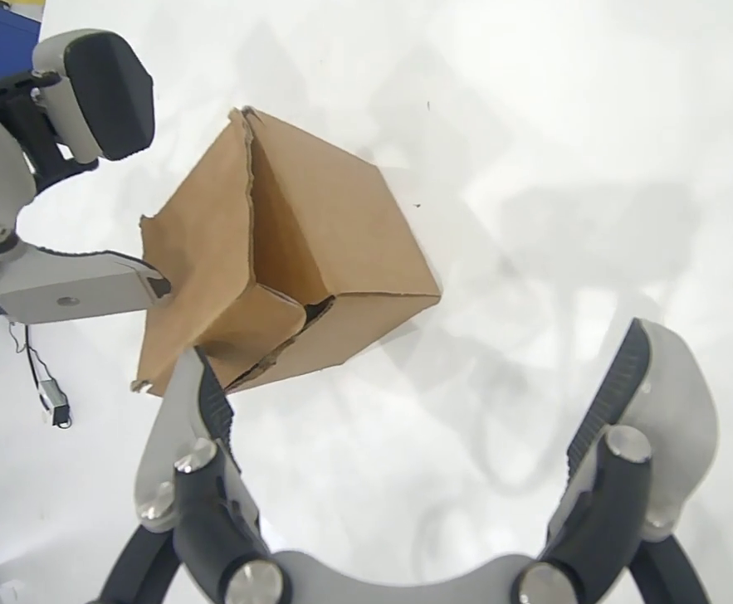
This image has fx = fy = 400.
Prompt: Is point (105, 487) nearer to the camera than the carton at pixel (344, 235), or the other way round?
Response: The carton at pixel (344, 235).

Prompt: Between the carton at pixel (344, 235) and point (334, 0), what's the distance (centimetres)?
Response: 16 centimetres.

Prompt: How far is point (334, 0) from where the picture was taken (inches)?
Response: 9 inches.

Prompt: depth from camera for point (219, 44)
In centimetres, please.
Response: 28 centimetres.

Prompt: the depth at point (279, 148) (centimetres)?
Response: 15 centimetres.

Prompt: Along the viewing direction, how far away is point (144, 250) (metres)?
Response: 0.17 metres.

